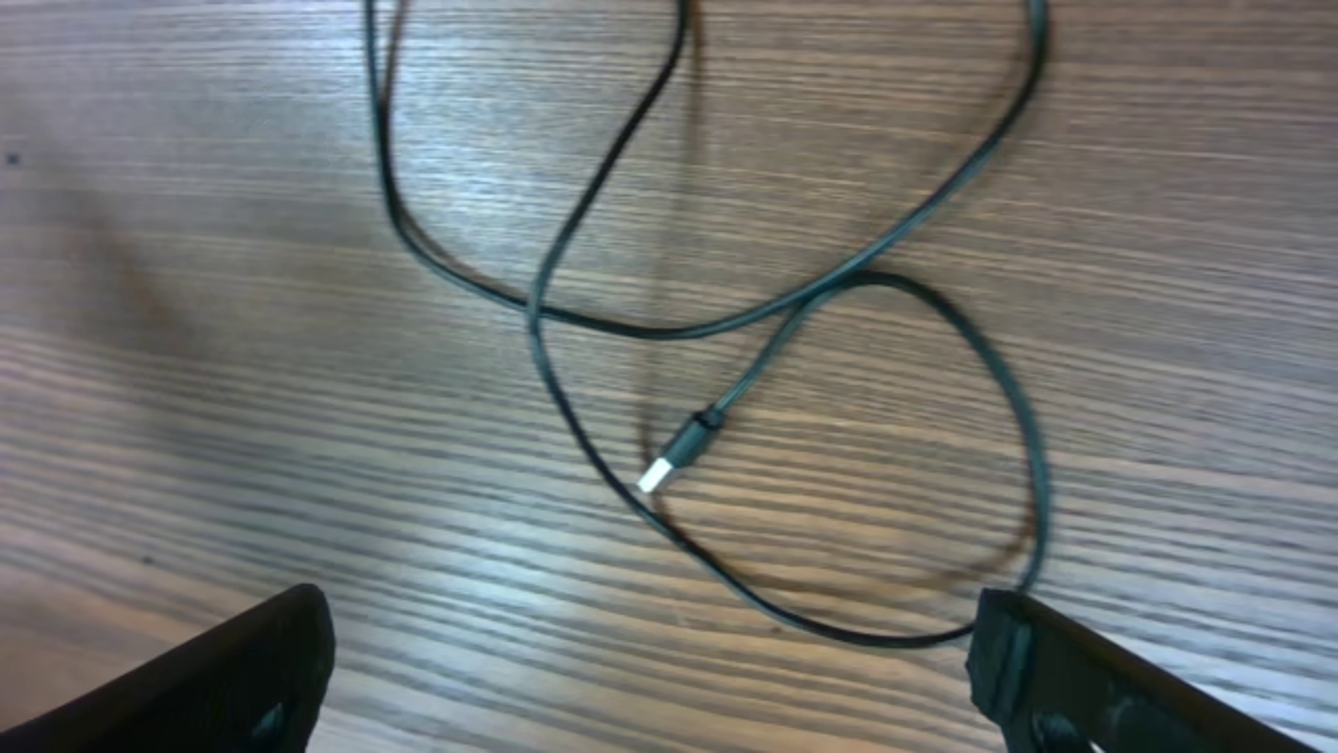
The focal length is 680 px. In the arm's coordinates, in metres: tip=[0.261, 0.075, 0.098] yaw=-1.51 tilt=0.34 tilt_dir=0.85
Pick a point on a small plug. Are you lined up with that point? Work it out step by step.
Small plug: pixel (695, 438)
Where the gripper would land: (755, 426)
Offset right in the picture ≈ -0.015 m
Offset up in the picture ≈ -0.002 m
Picture right, in the arm's axes = (cos(yaw), sin(yaw)) = (cos(-1.51), sin(-1.51)) = (0.061, -0.998)
Picture up, in the arm's axes = (-sin(yaw), cos(yaw)) = (0.998, 0.061)
Move = offset right × picture right + offset up × picture up = -0.015 × (0.061, -0.998) + (-0.002) × (0.998, 0.061) = (-0.003, 0.015) m
New position = tip + move = (0.261, 0.075) + (-0.003, 0.015) = (0.258, 0.090) m
Length of the move = √((-0.003)² + 0.015²) = 0.015 m
Lined up (within 0.02 m)? 0.015 < 0.02, so yes
